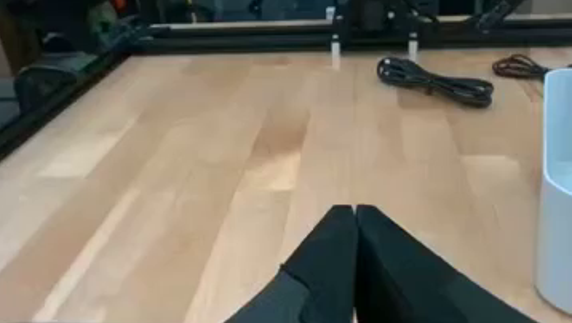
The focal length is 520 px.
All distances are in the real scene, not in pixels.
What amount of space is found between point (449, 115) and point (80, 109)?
42.8 centimetres

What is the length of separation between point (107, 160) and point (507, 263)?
0.362 m

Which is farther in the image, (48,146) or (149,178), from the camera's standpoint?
(48,146)

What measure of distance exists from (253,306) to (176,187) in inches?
15.42

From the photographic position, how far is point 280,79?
2.217 ft

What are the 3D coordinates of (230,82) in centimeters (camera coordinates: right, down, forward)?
(-7.1, -10.4, 67.5)

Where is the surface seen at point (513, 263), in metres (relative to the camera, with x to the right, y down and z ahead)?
(0.151, 0.067, 0.339)

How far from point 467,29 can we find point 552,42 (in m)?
0.120

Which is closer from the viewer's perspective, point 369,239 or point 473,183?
point 369,239

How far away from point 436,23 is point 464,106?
225 millimetres

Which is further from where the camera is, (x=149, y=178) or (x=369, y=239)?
(x=149, y=178)

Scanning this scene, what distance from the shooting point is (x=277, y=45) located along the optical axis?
78.3 cm

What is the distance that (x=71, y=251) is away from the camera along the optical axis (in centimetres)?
38.1

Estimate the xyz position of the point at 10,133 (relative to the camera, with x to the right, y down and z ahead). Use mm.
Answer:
(-283, -29, 539)

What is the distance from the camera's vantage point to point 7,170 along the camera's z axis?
0.498m

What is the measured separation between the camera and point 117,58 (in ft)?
2.520

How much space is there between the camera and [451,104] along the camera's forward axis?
0.564 metres

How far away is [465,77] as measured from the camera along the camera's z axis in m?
0.633

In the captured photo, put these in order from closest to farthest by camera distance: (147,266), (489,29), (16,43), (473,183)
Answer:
1. (147,266)
2. (473,183)
3. (489,29)
4. (16,43)

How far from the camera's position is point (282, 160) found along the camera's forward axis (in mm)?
479

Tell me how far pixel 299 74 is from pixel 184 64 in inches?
7.27

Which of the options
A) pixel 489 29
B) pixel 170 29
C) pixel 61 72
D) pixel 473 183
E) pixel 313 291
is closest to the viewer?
pixel 313 291

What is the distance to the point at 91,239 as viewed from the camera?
0.393 metres
